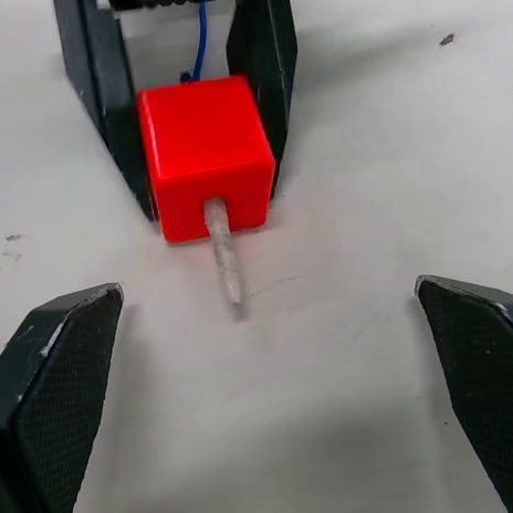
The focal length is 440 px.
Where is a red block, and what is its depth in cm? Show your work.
Pixel: (208, 149)
Edges: (149, 169), (269, 145)
Apparent size = sqrt((269 - 149)^2 + (169 - 145)^2) = 122 px
Physical size: about 2.8 cm
Distance = focal length * physical size / apparent size = 440 * 2.8 / 122 = 10.1 cm
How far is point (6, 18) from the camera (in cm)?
17.0
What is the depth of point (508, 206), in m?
0.117
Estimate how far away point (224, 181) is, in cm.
10.1
